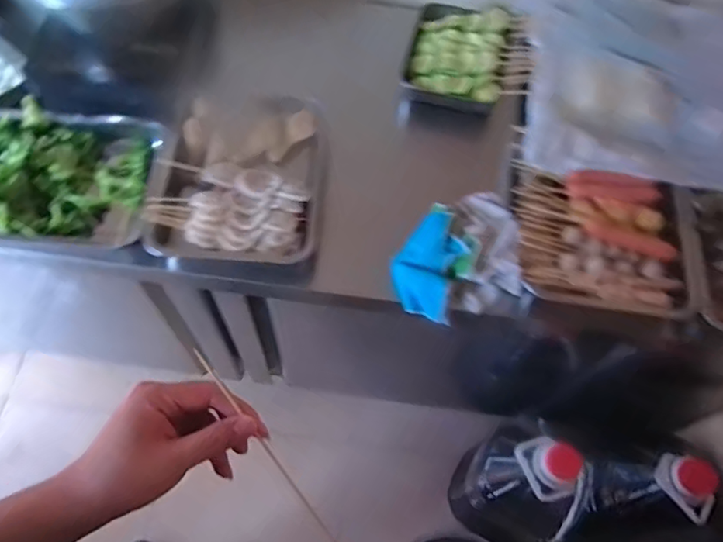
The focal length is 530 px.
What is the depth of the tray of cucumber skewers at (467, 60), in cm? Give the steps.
Edges: (405, 63), (532, 62)
Real span ≈ 24.4 cm
Span in the image = √((532 − 405)² + (63 − 62)²) = 127 px
Depth = focal length × real span ÷ span in the image = 530 × 24.4 ÷ 127 = 101.8 cm
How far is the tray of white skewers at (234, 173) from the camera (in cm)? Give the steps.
Edges: (143, 236), (316, 236)
Real span ≈ 29.6 cm
Span in the image = 316 − 143 = 173 px
Depth = focal length × real span ÷ span in the image = 530 × 29.6 ÷ 173 = 90.7 cm
